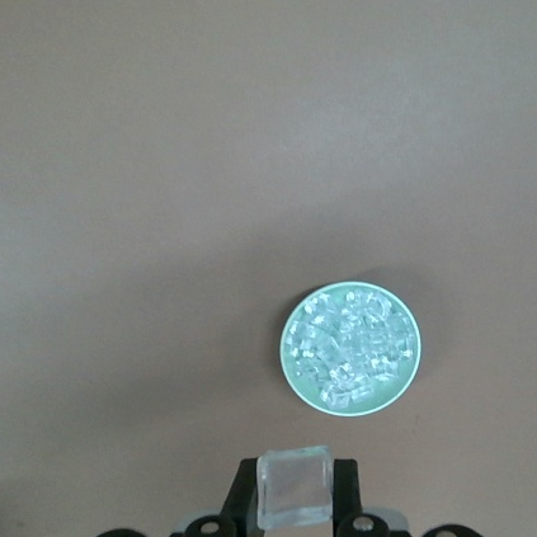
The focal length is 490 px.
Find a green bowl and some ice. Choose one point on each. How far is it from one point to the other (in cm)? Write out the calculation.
Green bowl: pixel (387, 392), depth ≈ 49.0 cm
Ice: pixel (295, 479), depth ≈ 14.7 cm
Difference in the image plane ≈ 7.6 cm
Depth difference = 49.0 - 14.7 = 34.3 cm
Straight-line distance = sqrt(difference in the image plane^2 + depth difference^2) = sqrt(7.6^2 + 34.3^2) = 35.1 cm
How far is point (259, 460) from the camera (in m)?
0.154
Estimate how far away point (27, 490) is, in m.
0.542
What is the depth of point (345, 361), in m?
0.488
